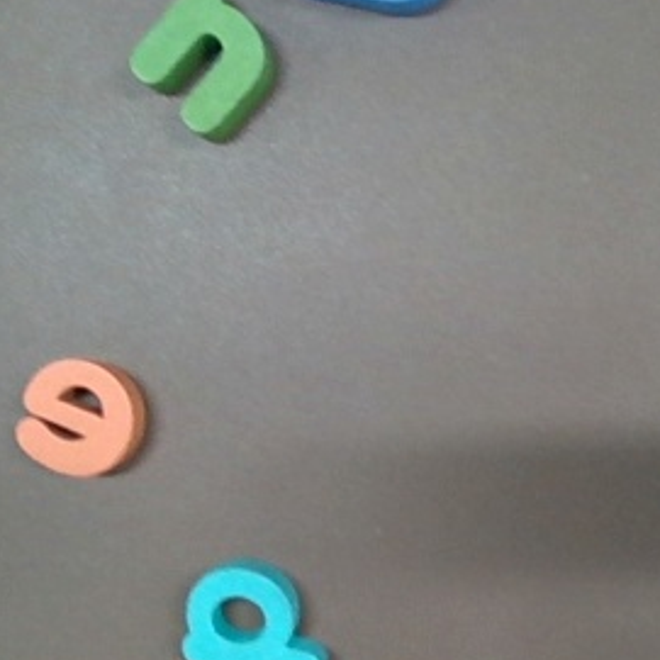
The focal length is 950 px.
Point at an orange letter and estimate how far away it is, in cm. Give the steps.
Location: (76, 442)
Opposite edges: (26, 406), (145, 432)
Size in the image = sqrt((145 - 26)^2 + (432 - 406)^2) = 122 px
Real size: about 2.6 cm
Depth = focal length * real size / size in the image = 950 * 2.6 / 122 = 20.2 cm
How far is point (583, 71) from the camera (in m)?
0.195
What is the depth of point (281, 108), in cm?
20.0
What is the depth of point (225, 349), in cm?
20.8
